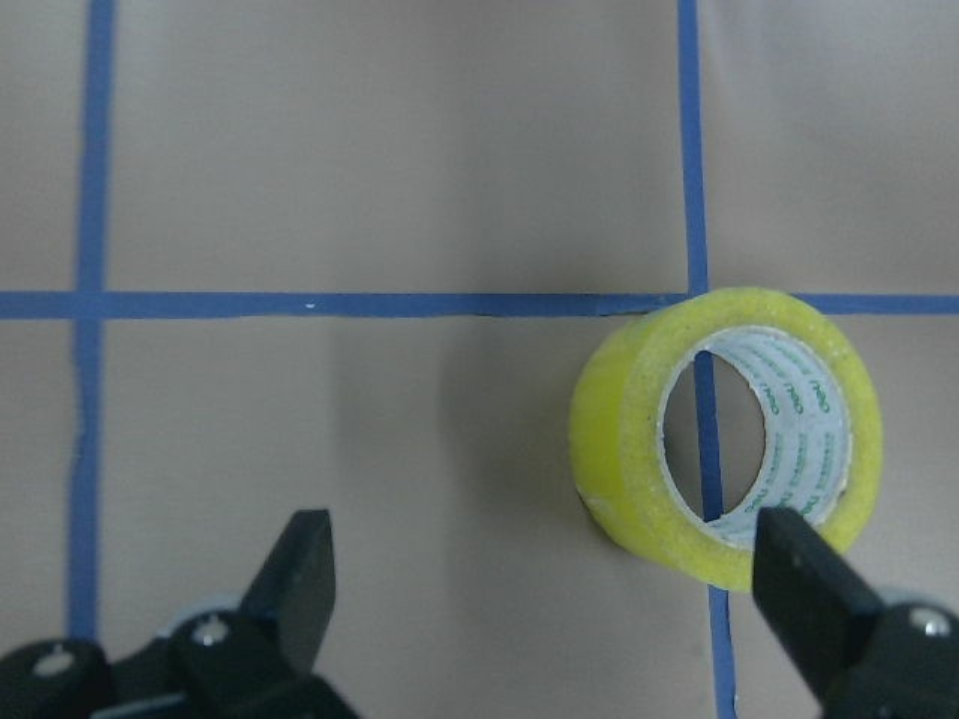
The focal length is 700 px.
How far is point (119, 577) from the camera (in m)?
0.242
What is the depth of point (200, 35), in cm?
26.8
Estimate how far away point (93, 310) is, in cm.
24.9
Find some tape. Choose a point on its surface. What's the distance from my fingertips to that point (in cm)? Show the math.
Where the fingertips would meet: at (542, 527), depth ≈ 15.9 cm
Tape: at (806, 378), depth ≈ 27.8 cm
Ahead = object depth − fingertip depth = 27.8 − 15.9 = 11.9 cm
Right of the fingertips ≈ 11.4 cm
Down from the fingertips ≈ -3.0 cm
Straight-line distance = √(ahead² + right² + down²) = √(11.9² + 11.4² + (-3.0)²) = 16.8 cm
